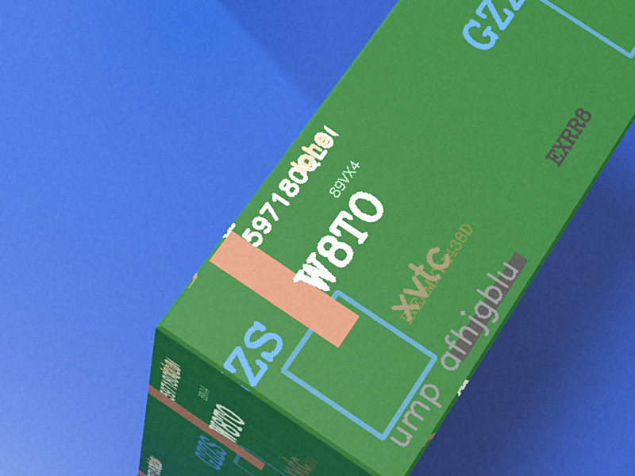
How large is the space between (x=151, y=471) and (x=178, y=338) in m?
0.15

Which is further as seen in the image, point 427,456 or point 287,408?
point 427,456

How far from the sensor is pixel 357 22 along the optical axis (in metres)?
0.56

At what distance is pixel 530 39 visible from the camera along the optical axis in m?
0.33

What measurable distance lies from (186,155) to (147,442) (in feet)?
0.54

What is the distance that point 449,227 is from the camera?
0.31 meters

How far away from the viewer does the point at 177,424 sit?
0.36 meters

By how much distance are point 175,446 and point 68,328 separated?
13.9 centimetres

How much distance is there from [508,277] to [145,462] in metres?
0.16

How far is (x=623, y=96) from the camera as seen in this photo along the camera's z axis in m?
0.33

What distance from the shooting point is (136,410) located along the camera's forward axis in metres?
0.50

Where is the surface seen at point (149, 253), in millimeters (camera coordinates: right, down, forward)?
(-60, 6, 521)

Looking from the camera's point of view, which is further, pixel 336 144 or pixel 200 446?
pixel 200 446

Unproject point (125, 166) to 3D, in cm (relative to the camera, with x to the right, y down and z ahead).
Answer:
(-7.0, -2.6, 53.1)

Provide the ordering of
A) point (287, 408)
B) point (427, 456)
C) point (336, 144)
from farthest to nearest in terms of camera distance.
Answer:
1. point (427, 456)
2. point (336, 144)
3. point (287, 408)

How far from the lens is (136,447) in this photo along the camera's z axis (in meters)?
0.50

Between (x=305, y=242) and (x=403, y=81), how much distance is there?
1.76 inches

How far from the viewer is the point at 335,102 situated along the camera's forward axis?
317 millimetres

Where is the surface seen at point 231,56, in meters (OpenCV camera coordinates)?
(-0.033, -0.069, 0.552)

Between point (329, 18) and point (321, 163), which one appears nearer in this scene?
point (321, 163)

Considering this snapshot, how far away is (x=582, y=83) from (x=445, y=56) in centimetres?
3.2

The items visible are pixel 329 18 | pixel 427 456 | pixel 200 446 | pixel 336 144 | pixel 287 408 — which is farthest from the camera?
pixel 329 18

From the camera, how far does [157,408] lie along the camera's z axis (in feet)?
1.17
